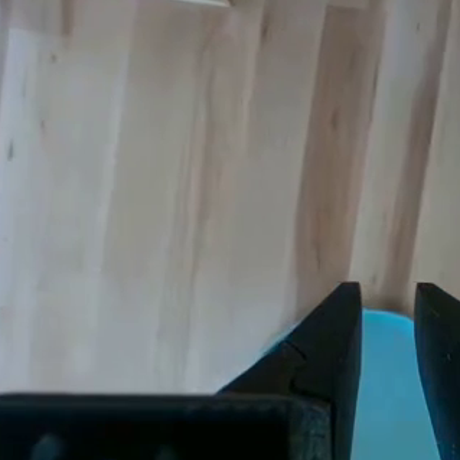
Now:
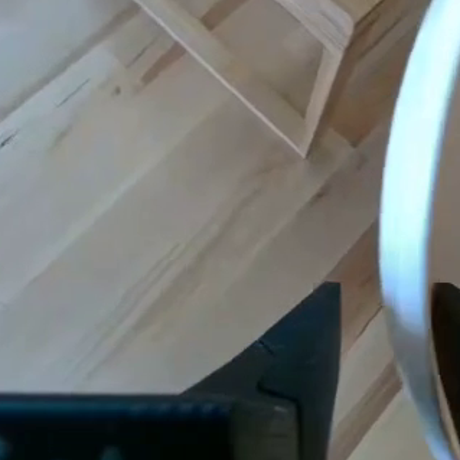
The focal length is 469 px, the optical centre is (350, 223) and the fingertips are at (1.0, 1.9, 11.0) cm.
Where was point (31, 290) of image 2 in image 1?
[109, 246]
